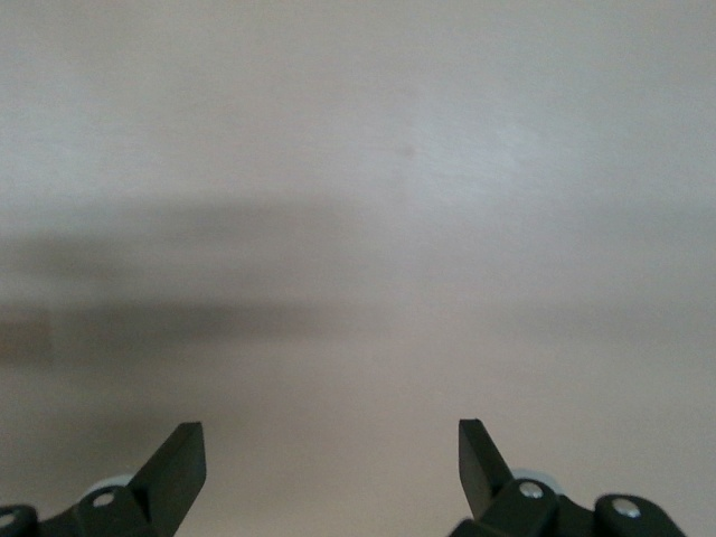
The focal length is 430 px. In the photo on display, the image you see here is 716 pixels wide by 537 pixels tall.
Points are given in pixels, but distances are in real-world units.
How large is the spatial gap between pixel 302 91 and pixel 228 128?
67 millimetres

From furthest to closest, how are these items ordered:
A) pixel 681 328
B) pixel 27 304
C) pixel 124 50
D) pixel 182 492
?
pixel 681 328 > pixel 27 304 > pixel 124 50 > pixel 182 492

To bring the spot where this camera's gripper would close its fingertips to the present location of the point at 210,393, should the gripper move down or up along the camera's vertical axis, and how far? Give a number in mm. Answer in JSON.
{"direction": "down", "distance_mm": 52}

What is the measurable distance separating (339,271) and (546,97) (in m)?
0.226

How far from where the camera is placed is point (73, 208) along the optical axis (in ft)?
1.172

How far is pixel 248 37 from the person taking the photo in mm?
340

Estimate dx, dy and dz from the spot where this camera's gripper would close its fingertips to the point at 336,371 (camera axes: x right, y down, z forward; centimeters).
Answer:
(-1.2, 3.3, 23.0)

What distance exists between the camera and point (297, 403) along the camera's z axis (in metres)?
0.398

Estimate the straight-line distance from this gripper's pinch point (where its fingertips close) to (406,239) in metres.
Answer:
0.233

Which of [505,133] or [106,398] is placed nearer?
[505,133]

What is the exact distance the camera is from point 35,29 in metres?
0.332

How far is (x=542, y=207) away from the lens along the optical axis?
0.374 m

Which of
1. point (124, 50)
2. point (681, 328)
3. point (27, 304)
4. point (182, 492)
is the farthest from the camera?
point (681, 328)

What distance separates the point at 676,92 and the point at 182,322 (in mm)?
466

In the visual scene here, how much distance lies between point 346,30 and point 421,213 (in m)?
0.158

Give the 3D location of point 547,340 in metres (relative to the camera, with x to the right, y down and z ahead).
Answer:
(0.172, 0.065, 0.397)

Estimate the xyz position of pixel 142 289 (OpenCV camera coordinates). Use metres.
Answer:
(-0.188, 0.016, 0.372)

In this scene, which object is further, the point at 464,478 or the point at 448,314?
the point at 448,314

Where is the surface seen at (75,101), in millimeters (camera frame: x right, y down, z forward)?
(-228, -135, 342)

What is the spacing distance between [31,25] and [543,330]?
19.29 inches

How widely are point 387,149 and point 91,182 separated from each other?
246mm

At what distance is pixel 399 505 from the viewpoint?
42.1cm

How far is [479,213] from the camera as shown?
373 mm

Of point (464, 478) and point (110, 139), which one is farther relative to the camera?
point (110, 139)

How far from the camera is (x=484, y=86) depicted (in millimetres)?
354

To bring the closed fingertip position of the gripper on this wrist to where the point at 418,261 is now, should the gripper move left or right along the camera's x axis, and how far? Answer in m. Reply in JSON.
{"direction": "right", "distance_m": 0.061}

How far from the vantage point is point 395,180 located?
365 millimetres
